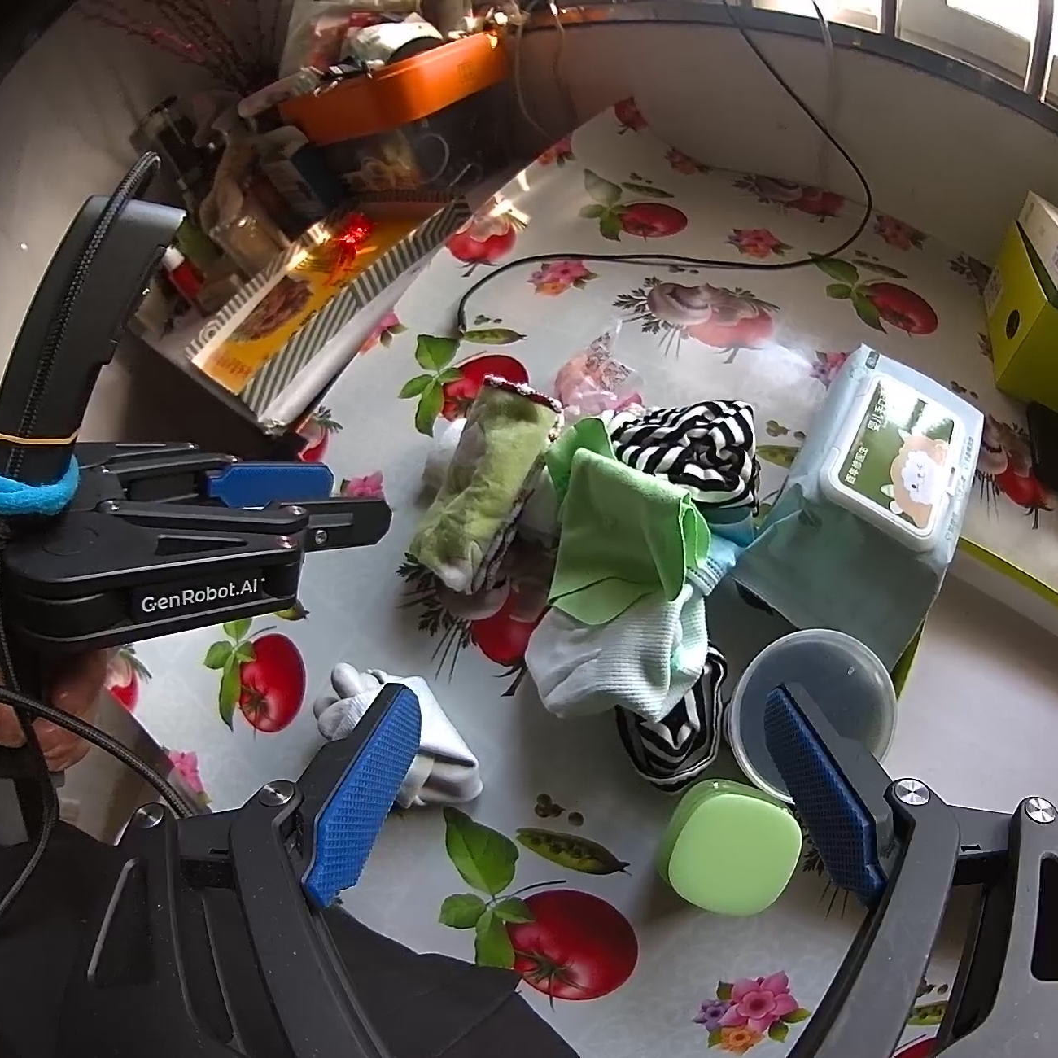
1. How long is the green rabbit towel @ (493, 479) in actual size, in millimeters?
about 111 millimeters
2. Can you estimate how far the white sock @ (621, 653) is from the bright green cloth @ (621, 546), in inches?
about 2.0 inches
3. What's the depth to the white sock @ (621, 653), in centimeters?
about 20.1 centimeters
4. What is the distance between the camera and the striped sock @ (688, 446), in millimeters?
about 225 millimeters
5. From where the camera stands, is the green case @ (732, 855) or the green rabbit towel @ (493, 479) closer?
the green case
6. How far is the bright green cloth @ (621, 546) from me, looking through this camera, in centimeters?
about 22.8 centimeters
